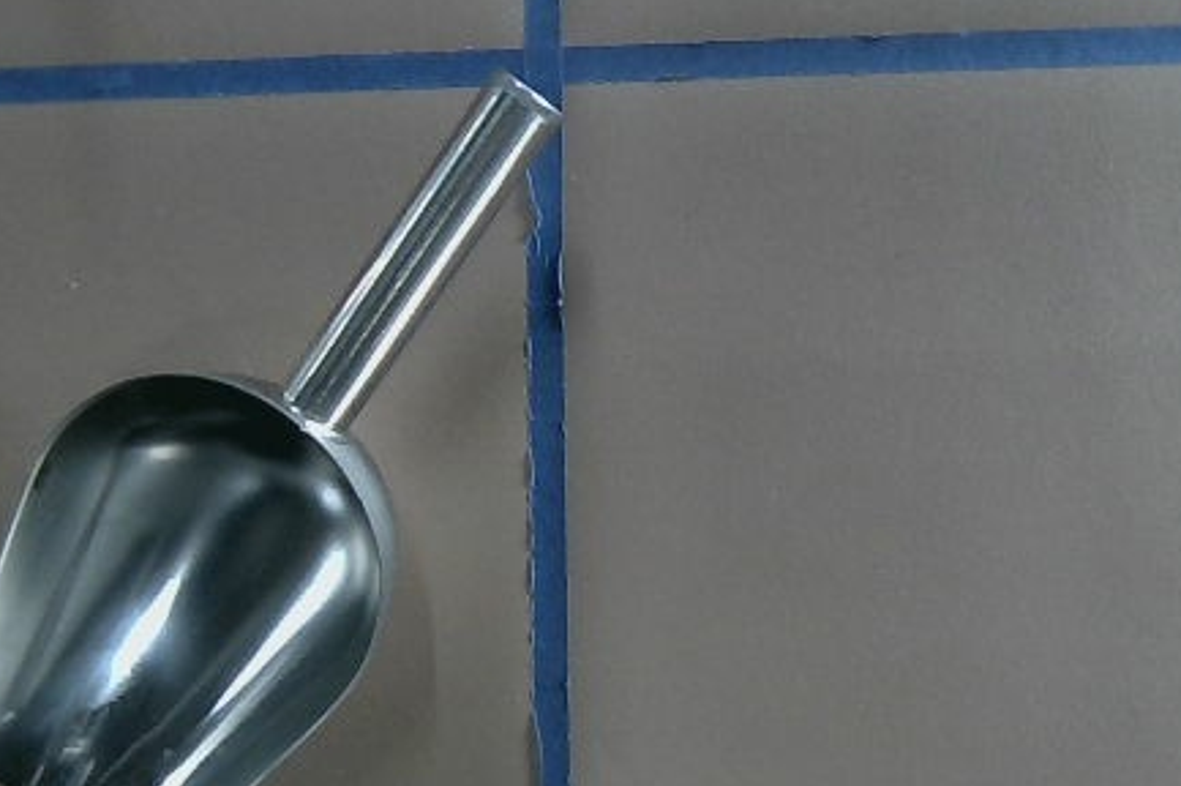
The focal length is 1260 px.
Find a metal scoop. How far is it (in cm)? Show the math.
Pixel: (178, 629)
Opposite edges: (99, 396), (385, 503)
Span in pixels = √((385 − 99)² + (503 − 396)²) = 305 px
Real span ≈ 7.6 cm
Distance from the camera = focal length × real span / span in pixels = 1260 × 7.6 / 305 = 31.4 cm
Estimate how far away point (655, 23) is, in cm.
34.2
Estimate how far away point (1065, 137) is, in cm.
33.7
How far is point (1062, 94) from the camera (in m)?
0.336
